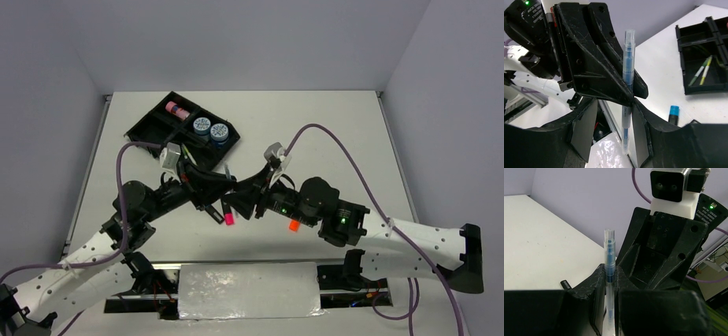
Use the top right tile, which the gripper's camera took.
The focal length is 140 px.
my fingertips and the green pens at (700, 71): how far apart?
17.2 in
